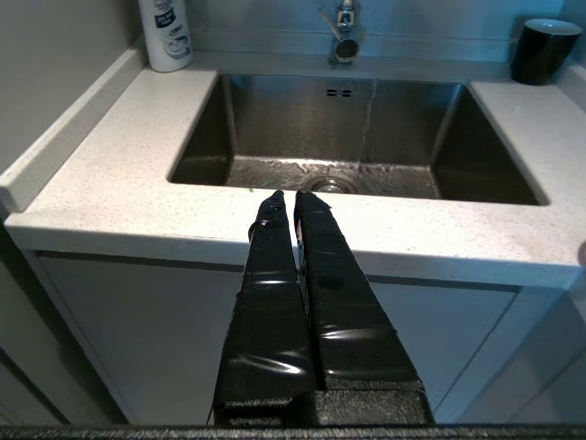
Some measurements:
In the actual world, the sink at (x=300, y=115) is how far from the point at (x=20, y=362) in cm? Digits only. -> 69.6
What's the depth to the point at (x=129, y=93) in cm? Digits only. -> 70.1
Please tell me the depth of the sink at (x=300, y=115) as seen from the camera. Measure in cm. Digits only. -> 86.6
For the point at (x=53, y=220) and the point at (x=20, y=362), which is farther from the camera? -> point at (x=20, y=362)
